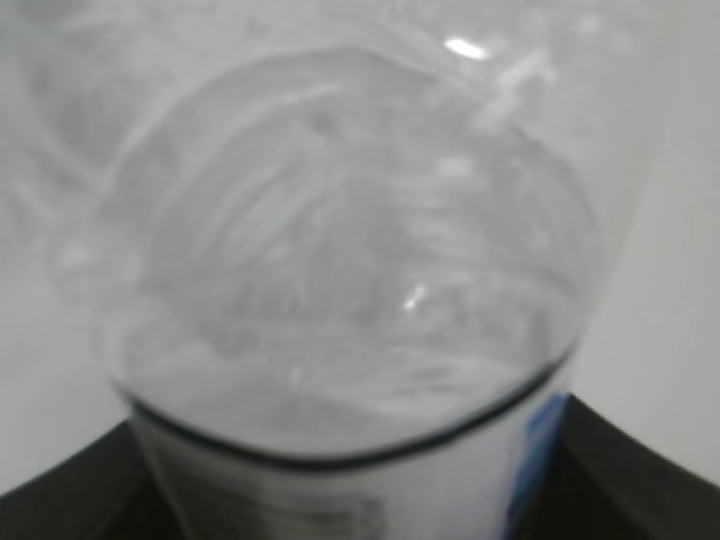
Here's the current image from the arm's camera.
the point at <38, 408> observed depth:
20 cm.
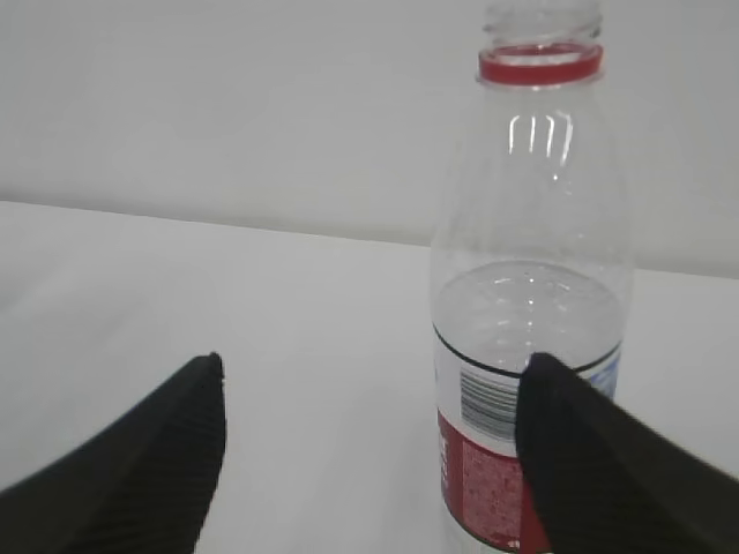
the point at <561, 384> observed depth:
10 cm.
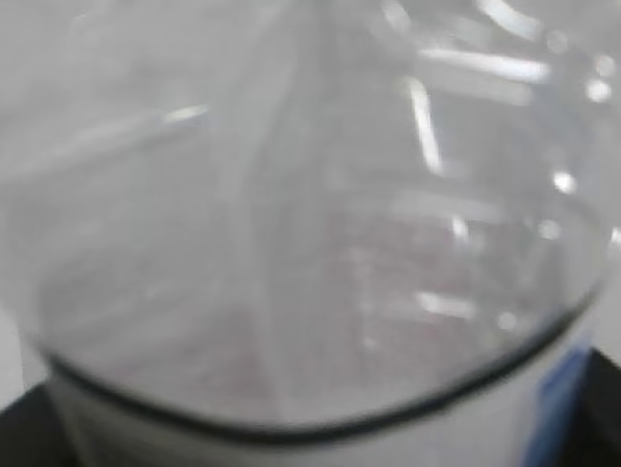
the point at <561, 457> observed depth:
8 cm.
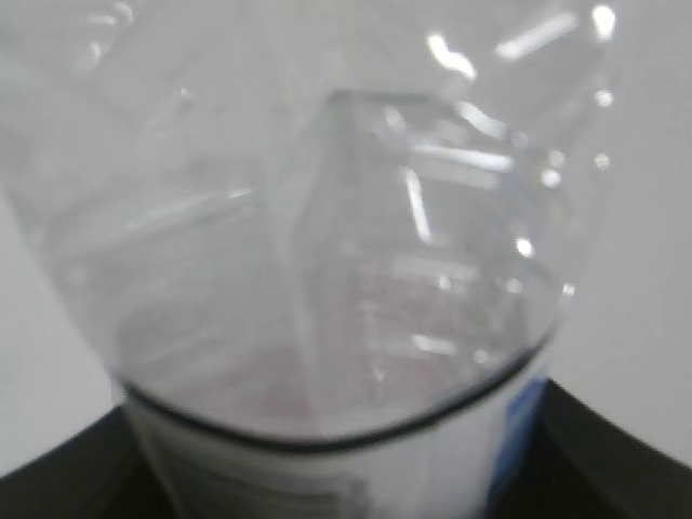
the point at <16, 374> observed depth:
27 cm.
